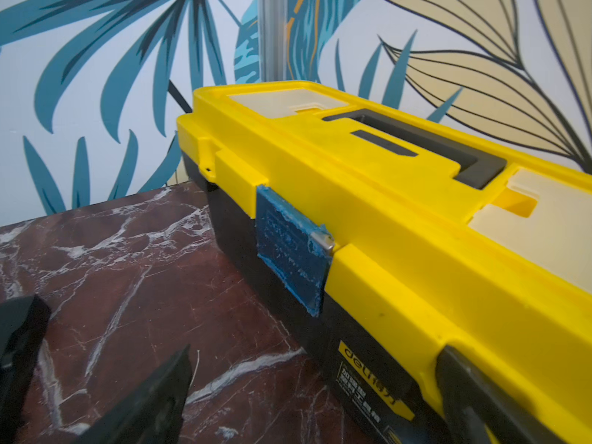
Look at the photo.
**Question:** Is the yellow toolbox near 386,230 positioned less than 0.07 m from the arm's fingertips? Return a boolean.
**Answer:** True

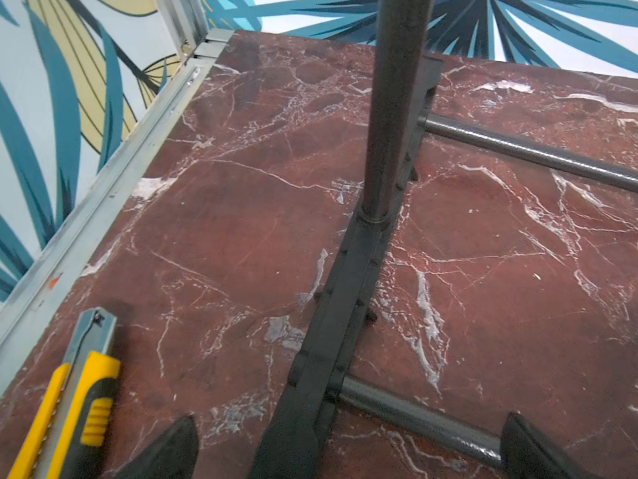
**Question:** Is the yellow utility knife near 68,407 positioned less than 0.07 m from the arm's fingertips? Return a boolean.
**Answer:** False

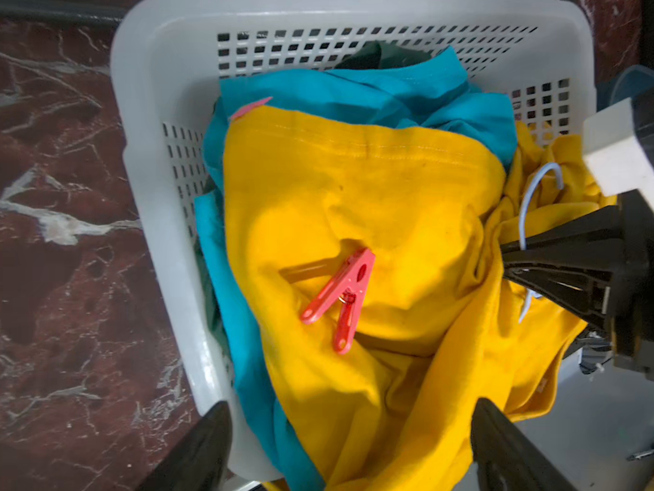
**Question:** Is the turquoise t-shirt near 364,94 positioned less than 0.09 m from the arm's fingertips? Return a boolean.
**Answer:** False

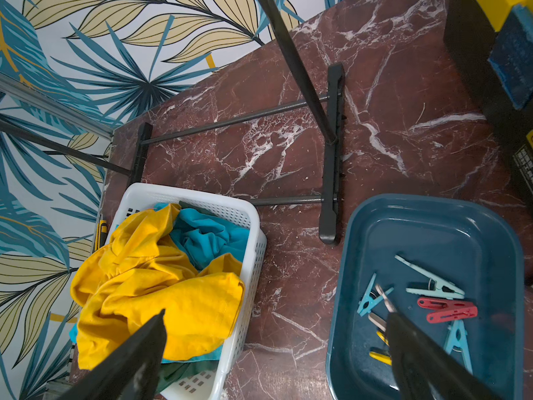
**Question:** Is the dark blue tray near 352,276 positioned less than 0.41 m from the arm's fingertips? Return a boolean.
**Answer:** True

